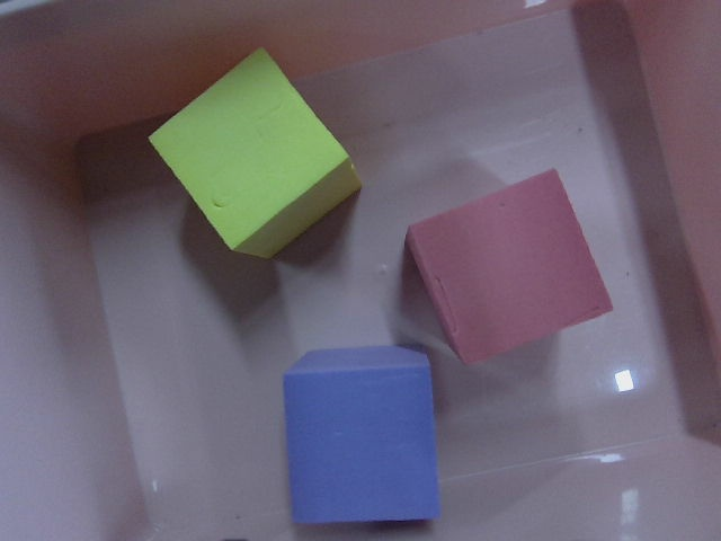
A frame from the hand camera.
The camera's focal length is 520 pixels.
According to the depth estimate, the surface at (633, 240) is ten inches from the camera.
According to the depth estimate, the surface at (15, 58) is eight inches from the camera.
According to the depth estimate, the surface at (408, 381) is eight inches from the camera.
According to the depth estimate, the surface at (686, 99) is nine inches from the camera.
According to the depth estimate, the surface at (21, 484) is eight inches from the camera.
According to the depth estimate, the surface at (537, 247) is eight inches from the camera.
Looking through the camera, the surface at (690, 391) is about ten inches away.
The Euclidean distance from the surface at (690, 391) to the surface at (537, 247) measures five inches.
